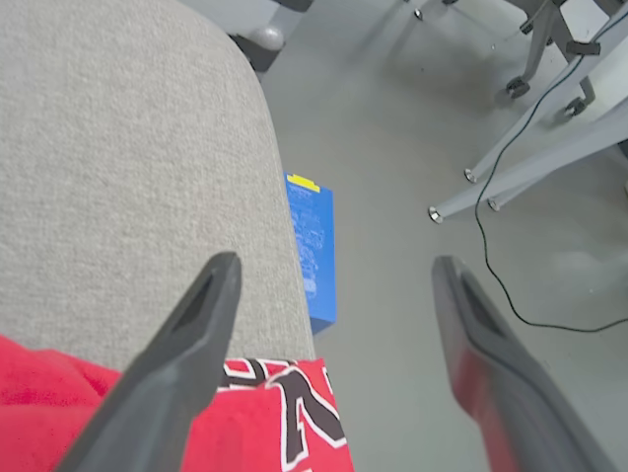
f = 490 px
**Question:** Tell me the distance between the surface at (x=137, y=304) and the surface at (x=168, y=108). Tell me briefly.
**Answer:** 12.4cm

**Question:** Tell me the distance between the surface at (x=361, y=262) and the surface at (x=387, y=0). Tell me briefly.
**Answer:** 90.4cm

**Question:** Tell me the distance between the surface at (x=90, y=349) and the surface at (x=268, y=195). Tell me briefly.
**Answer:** 14.5cm

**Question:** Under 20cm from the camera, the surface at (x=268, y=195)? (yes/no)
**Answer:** no

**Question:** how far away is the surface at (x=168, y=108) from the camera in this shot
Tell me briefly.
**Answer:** Close to 28.3cm.

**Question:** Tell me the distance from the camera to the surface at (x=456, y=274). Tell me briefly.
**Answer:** 9.5cm, roughly.

